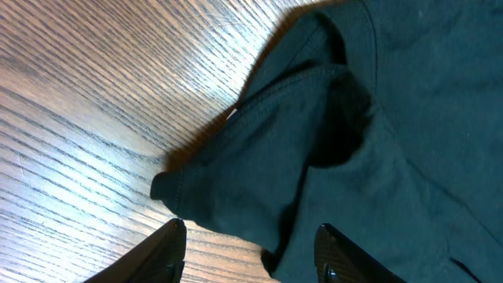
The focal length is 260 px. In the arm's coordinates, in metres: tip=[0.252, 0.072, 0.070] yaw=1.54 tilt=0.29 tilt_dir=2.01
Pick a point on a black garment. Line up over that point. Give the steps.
Black garment: at (357, 146)
Where the gripper would land: (223, 165)
Gap right in the picture ≈ 0.085 m
Gap up in the picture ≈ 0.008 m
Picture right, in the arm's axes = (cos(yaw), sin(yaw)) = (cos(1.54), sin(1.54)) = (0.031, 1.000)
Picture up, in the arm's axes = (-sin(yaw), cos(yaw)) = (-1.000, 0.031)
Move = gap right × picture right + gap up × picture up = 0.085 × (0.031, 1.000) + 0.008 × (-1.000, 0.031) = (-0.005, 0.085) m
Goal = tip + move = (0.252, 0.072) + (-0.005, 0.085) = (0.247, 0.157) m
Length of the move = √((-0.005)² + 0.085²) = 0.085 m
Lined up to begin with (within 0.02 m)? 0.085 ≥ 0.02, so no
